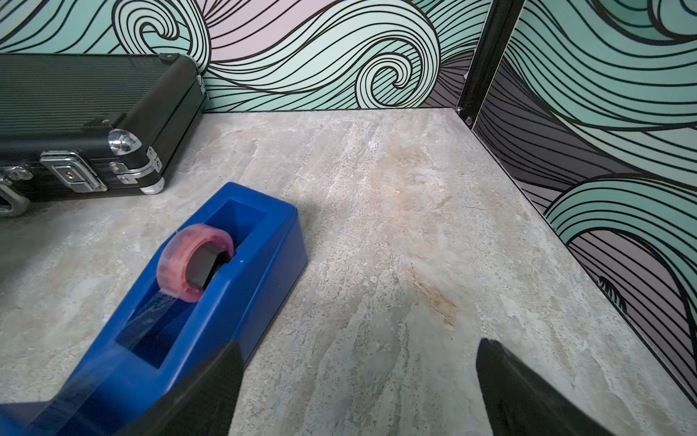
Operator: how far apart pixel (439, 104) and the blue plastic tape dispenser at (196, 295)
(Unit: millimeters)
Robot: 474 mm
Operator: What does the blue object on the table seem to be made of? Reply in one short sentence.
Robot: It seems to be made of plastic.
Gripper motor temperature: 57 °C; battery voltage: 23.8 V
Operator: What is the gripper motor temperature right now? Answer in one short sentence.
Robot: The gripper motor temperature is 57 °C.
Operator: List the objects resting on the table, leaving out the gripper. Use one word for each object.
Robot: dispenser, case
Operator: In this photo, does the blue plastic tape dispenser at (196, 295) lie less than 300 mm from the point the shot was taken from? Write 1 for yes and 0 for no.
Robot: 1
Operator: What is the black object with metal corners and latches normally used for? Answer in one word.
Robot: Storage
